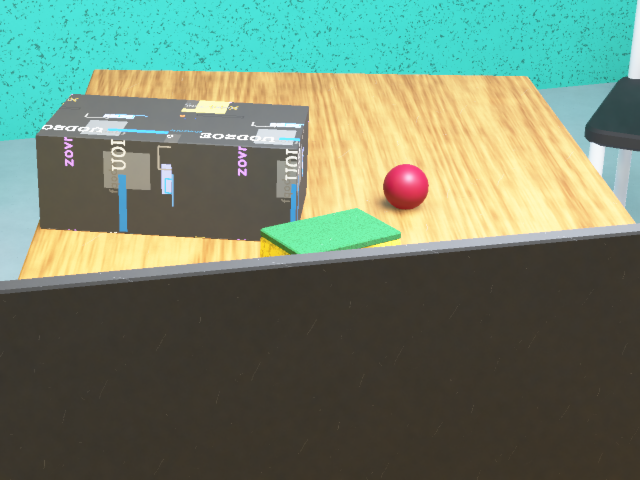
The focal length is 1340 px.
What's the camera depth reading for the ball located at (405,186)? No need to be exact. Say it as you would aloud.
one hundred fifteen centimetres
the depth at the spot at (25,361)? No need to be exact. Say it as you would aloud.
forty-eight centimetres
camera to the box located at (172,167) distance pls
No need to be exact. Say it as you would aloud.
one hundred seven centimetres
